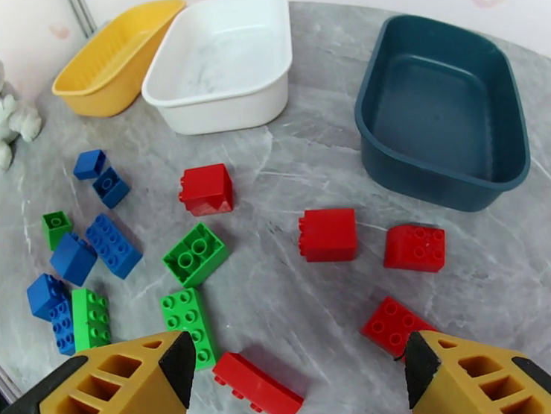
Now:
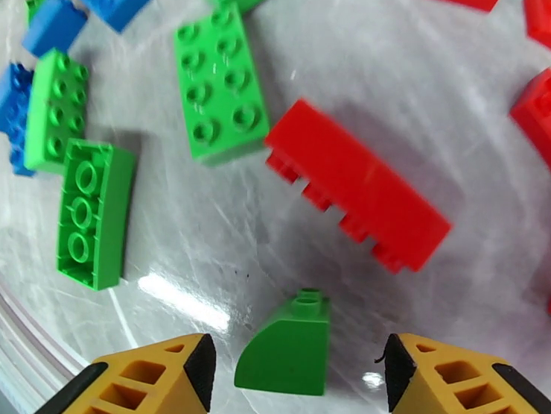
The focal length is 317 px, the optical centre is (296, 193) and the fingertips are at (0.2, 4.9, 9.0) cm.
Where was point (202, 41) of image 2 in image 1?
[176, 310]
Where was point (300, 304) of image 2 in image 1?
out of view
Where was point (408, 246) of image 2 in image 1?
out of view
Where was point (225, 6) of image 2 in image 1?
[186, 289]
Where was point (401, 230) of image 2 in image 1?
[275, 408]
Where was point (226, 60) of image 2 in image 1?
[190, 324]
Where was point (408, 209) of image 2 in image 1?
[278, 399]
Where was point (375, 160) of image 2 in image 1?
[260, 380]
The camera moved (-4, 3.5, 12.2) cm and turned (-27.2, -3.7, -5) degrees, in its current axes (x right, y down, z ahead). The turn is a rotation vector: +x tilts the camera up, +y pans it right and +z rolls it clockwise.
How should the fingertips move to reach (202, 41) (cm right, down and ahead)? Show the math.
Match in image 1: (176, 310)
Lens distortion: too large to triangulate
Depth by eye ~ 11.5 cm
Right of the camera ~ -3.9 cm
Down from the camera ~ -6.3 cm
Offset = (right, down, depth) - fingertips = (-3.9, -6.3, 11.5) - (0.2, 4.9, 9.0) = (-4.1, -11.2, 2.5) cm
Between the fingers? no
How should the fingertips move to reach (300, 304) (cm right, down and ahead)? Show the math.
Match in image 1: out of view, so can't triangulate
Depth by eye ~ 9.7 cm
Right of the camera ~ 0.1 cm
Down from the camera ~ 3.6 cm
Offset = (right, down, depth) - fingertips = (0.1, 3.6, 9.7) - (0.2, 4.9, 9.0) = (-0.1, -1.3, 0.7) cm
Between the fingers? maybe
